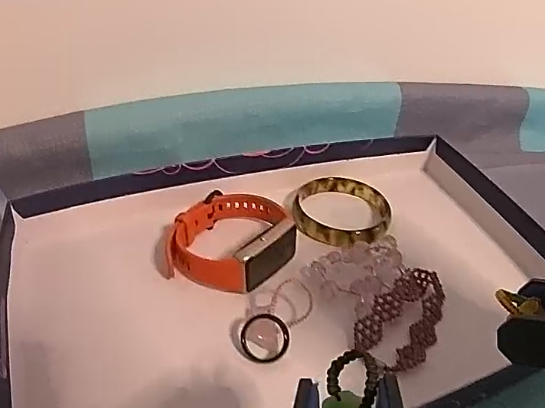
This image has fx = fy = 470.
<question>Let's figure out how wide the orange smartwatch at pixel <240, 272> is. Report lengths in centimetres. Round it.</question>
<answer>Roughly 7 centimetres</answer>
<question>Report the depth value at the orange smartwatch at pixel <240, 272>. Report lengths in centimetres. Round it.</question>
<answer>Roughly 22 centimetres</answer>
